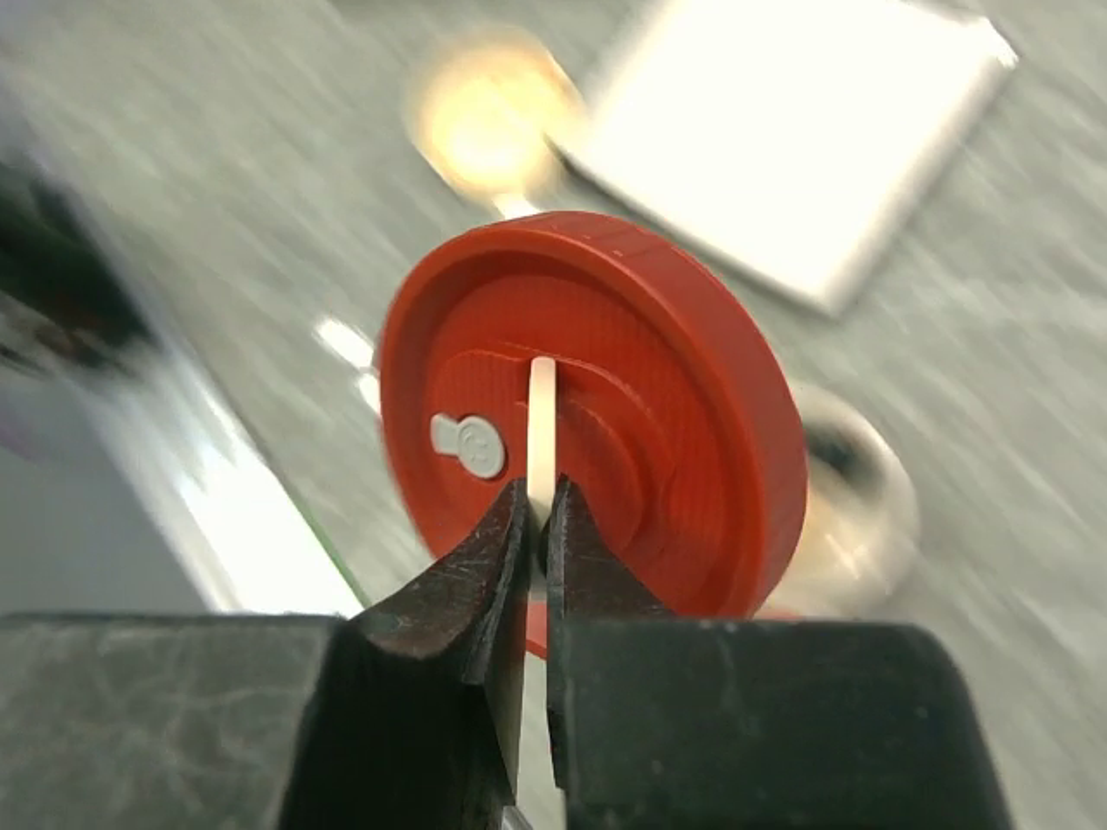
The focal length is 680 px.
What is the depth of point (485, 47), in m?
0.521
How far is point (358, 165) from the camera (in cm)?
52.5
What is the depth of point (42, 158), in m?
0.578
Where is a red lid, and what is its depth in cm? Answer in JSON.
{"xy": [678, 422], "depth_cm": 14.3}
